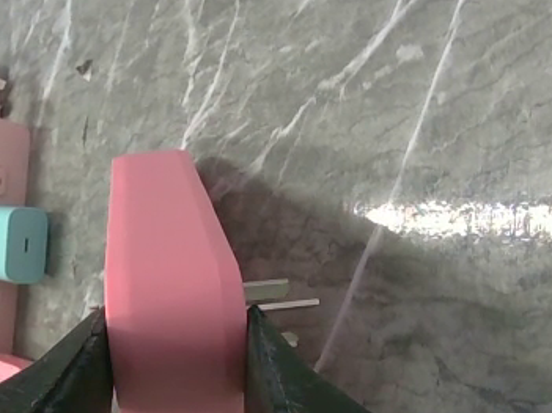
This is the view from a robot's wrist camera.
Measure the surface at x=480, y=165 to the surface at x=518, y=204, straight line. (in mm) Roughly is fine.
15
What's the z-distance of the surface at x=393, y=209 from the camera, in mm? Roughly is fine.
187
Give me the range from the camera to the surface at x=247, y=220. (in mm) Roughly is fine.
230
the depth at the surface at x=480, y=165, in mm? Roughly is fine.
170
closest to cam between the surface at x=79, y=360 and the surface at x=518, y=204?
surface at x=79, y=360
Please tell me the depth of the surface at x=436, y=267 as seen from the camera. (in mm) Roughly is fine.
175
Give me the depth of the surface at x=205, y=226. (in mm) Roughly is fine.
158
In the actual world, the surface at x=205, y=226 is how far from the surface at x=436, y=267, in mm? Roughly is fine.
65
